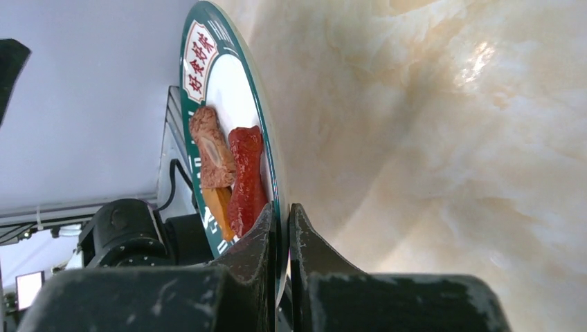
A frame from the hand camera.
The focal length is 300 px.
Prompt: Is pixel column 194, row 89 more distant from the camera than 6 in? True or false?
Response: True.

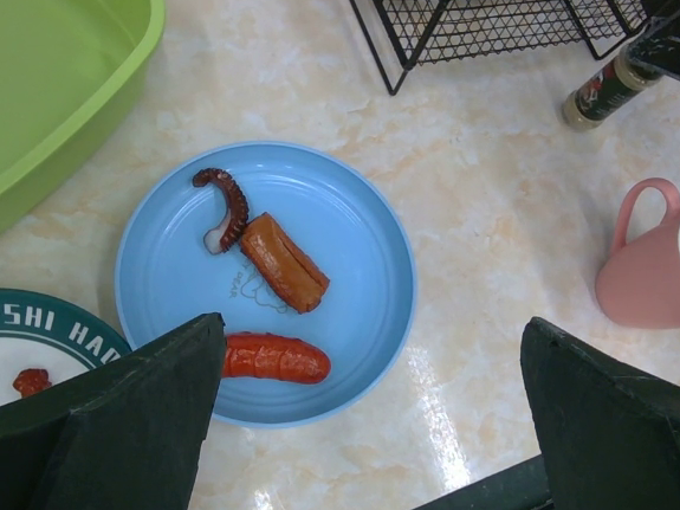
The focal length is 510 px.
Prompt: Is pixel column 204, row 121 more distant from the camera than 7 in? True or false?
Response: True.

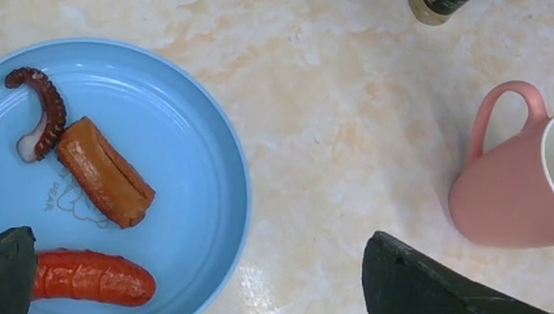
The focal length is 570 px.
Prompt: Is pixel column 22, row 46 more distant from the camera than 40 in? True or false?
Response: False.

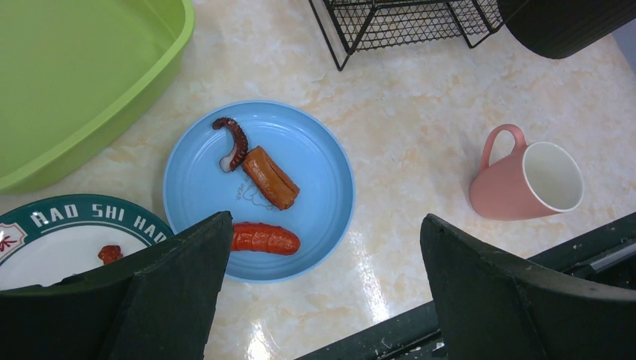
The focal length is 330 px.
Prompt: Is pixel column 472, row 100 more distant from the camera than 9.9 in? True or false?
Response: True.

